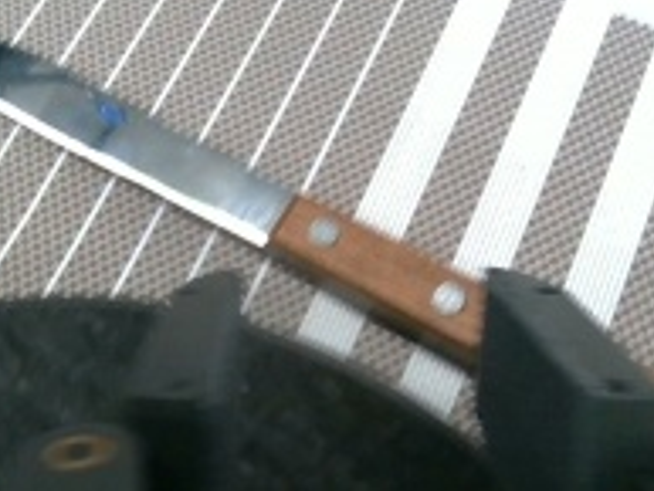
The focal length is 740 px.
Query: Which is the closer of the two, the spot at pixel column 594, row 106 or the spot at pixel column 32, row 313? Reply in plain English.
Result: That's the spot at pixel column 32, row 313.
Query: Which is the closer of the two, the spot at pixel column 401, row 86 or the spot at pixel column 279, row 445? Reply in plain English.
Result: That's the spot at pixel column 279, row 445.
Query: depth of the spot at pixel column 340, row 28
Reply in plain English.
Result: That's 17.2 centimetres.
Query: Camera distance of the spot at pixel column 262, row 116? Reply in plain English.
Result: Maybe 16.3 centimetres.
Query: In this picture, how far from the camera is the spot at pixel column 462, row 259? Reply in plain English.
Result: Estimated at 15.3 centimetres.
